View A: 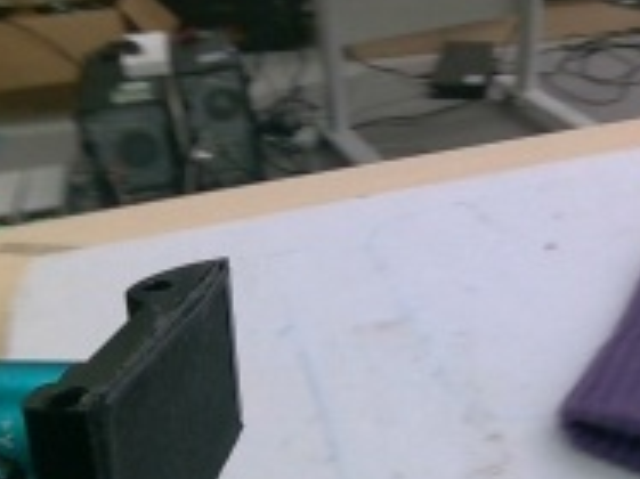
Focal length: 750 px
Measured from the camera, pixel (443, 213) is 0.434 meters away.
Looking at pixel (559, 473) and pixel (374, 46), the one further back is pixel (374, 46).
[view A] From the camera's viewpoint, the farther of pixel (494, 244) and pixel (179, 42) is pixel (179, 42).
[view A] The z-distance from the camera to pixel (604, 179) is 0.450 meters.
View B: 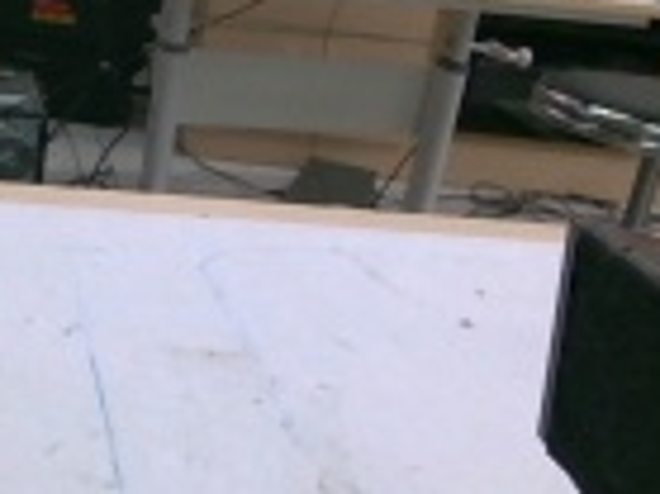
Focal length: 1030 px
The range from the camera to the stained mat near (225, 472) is 0.275 meters.
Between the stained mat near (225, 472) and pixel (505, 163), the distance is 2.691 meters.
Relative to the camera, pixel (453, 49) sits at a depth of 2.068 meters.
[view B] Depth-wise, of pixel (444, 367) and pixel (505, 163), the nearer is pixel (444, 367).
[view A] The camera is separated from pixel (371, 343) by 0.341 meters.
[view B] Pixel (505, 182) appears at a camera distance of 2.927 meters.
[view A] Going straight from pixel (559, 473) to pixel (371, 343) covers 0.109 meters.
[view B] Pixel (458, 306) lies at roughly 0.415 meters from the camera.
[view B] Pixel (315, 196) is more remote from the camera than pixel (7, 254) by 2.060 meters.
